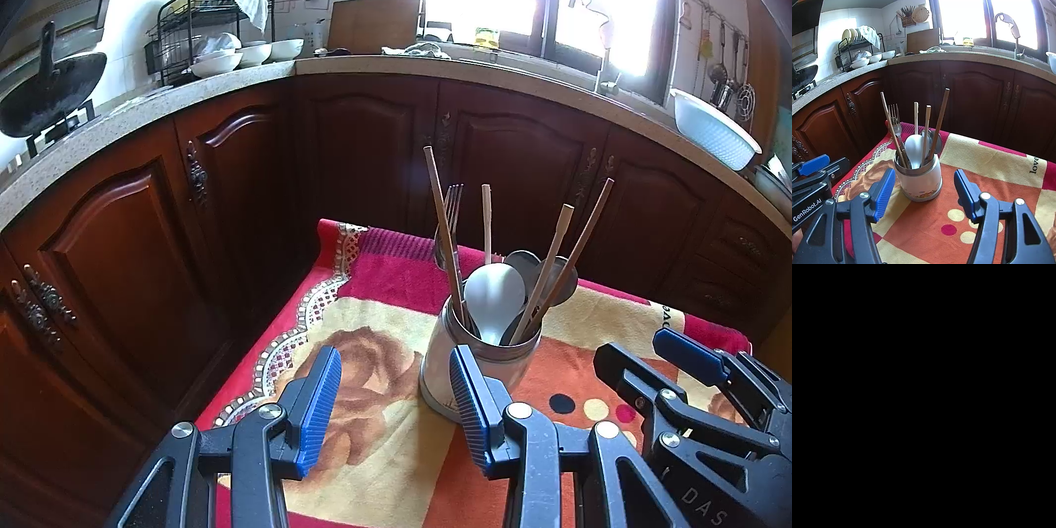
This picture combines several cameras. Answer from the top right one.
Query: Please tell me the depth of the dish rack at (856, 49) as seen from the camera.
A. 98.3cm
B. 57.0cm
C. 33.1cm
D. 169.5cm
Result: A. 98.3cm
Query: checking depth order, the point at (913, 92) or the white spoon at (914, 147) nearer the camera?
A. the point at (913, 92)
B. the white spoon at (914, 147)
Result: B. the white spoon at (914, 147)
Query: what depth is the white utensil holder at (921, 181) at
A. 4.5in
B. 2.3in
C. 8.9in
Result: C. 8.9in
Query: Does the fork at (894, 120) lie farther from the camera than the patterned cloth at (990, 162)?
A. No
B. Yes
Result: A. No
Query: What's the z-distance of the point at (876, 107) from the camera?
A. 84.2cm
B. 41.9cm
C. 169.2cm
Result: A. 84.2cm
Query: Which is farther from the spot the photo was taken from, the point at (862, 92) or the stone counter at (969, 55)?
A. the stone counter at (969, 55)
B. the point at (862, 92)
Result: B. the point at (862, 92)
